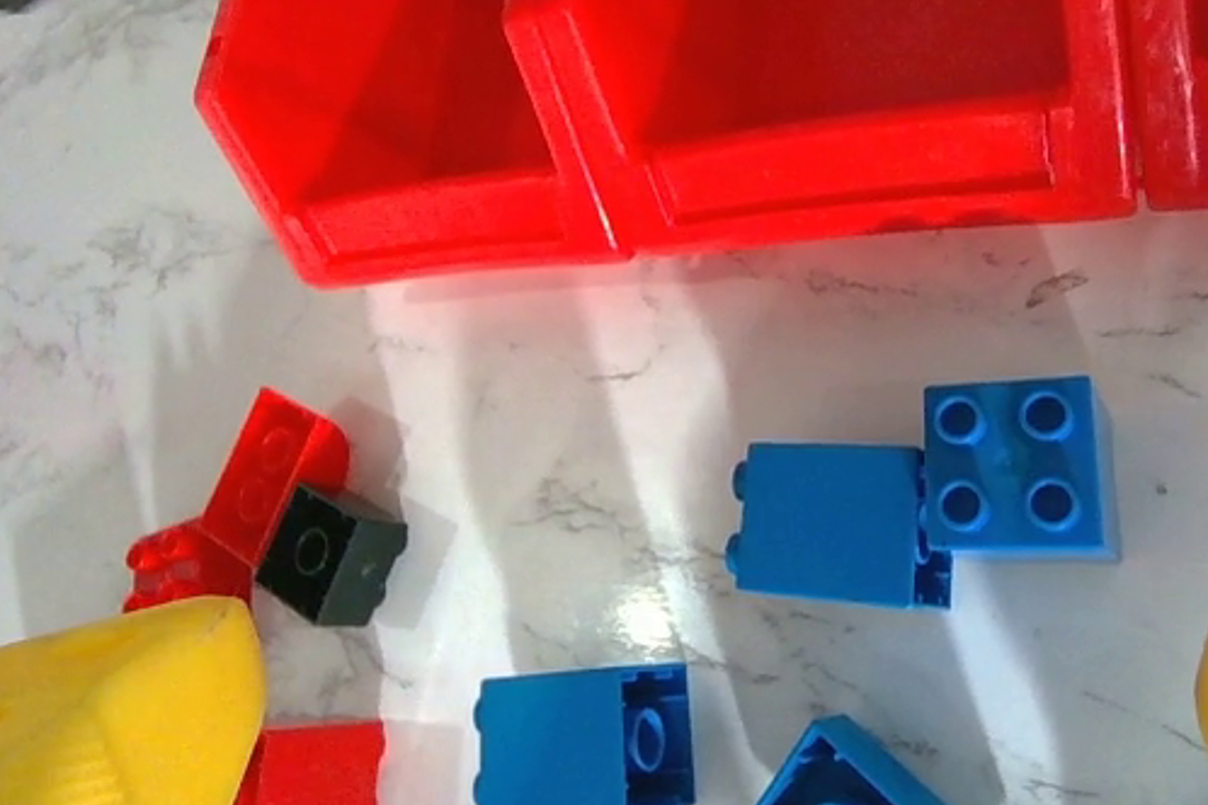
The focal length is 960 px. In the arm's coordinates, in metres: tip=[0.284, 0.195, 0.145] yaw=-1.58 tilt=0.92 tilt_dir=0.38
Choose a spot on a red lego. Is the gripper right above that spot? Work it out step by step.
Red lego: at (292, 447)
Going straight down, the gripper lands at: (1013, 671)
Offset right in the picture ~ -0.203 m
Offset up in the picture ~ 0.063 m
Picture right, in the arm's axes = (cos(yaw), sin(yaw)) = (cos(-1.58), sin(-1.58)) = (-0.009, -1.000)
Picture up, in the arm's axes = (-sin(yaw), cos(yaw)) = (1.000, -0.009)
Move = offset right * picture right + offset up * picture up = -0.203 * (-0.009, -1.000) + 0.063 * (1.000, -0.009) = (0.065, 0.202) m
Target = tip + move = (0.284, 0.195) + (0.065, 0.202) = (0.349, 0.397) m
Length of the move = sqrt(0.065**2 + 0.202**2) = 0.212 m
Lined up (within 0.02 m)? 0.212 >= 0.02, so no
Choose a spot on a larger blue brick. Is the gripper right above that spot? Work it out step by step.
Larger blue brick: at (588, 750)
Going straight down, the gripper lands at: (1013, 671)
Offset right in the picture ~ -0.085 m
Offset up in the picture ~ -0.017 m
Picture right, in the arm's axes = (cos(yaw), sin(yaw)) = (cos(-1.58), sin(-1.58)) = (-0.009, -1.000)
Picture up, in the arm's axes = (-sin(yaw), cos(yaw)) = (1.000, -0.009)
Move = offset right * picture right + offset up * picture up = -0.085 * (-0.009, -1.000) + (-0.017) * (1.000, -0.009) = (-0.016, 0.085) m
Target = tip + move = (0.284, 0.195) + (-0.016, 0.085) = (0.268, 0.280) m
Length of the move = sqrt((-0.016)**2 + 0.085**2) = 0.086 m
Lined up (within 0.02 m)? 0.086 >= 0.02, so no
